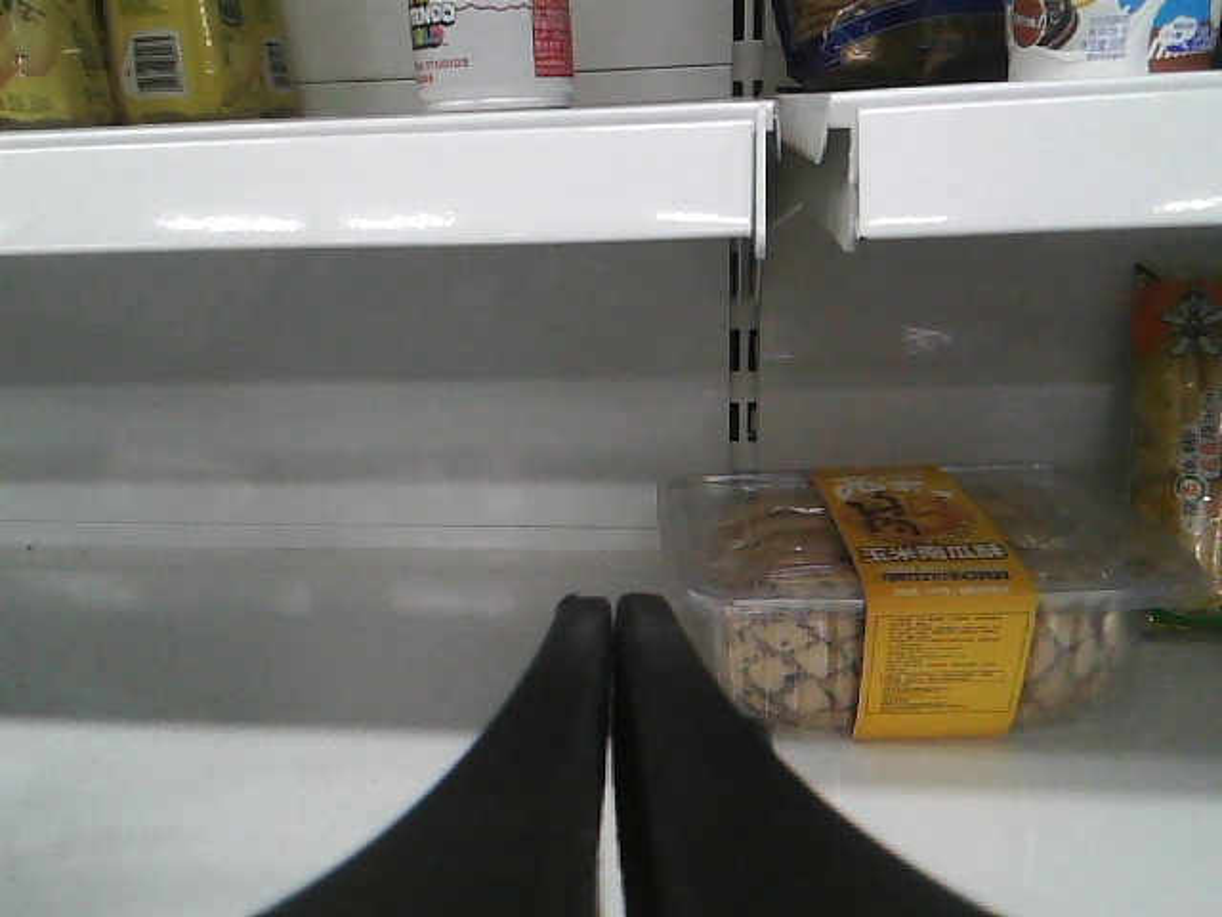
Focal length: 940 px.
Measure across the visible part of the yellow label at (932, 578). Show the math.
Physical span ~ 14.7 cm
Endpoints: (915, 467), (956, 733)
Span in the image = sqrt((956 - 915)**2 + (733 - 467)**2) = 269 px
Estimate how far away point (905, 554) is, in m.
0.437
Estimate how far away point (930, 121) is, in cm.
20.4
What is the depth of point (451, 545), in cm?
68.2
